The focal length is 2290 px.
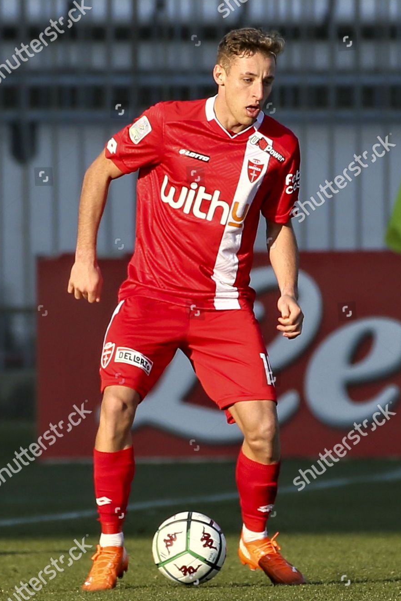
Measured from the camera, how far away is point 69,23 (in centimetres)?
2726

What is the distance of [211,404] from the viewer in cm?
1670

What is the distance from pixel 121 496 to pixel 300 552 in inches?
69.2

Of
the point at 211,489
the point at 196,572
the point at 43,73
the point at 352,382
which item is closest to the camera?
the point at 196,572

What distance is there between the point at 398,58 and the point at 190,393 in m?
11.4

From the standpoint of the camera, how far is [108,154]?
25.2ft

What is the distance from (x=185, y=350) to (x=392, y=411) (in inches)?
371

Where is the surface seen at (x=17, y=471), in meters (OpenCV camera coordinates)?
(-1.29, 1.21, 16.20)

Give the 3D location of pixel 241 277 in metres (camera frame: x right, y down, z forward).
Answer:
(0.14, -0.08, 7.73)

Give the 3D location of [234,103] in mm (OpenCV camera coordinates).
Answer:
(108, -630, 7315)

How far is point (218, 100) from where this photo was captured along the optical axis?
7569 mm

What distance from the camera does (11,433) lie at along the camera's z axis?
2404cm

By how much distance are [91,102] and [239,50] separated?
20.3 metres

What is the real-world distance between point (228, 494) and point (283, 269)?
18.5 ft

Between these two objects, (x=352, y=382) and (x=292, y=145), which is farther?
(x=352, y=382)

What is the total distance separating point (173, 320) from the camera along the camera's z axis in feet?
24.7

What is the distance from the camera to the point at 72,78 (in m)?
27.5

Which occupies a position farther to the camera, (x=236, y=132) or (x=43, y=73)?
(x=43, y=73)

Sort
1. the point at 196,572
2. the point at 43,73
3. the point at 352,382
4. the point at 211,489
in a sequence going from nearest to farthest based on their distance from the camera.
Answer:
the point at 196,572
the point at 211,489
the point at 352,382
the point at 43,73

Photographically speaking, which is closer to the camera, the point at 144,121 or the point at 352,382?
the point at 144,121

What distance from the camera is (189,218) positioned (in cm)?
758

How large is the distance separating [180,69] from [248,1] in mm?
1196

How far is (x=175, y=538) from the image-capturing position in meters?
7.32
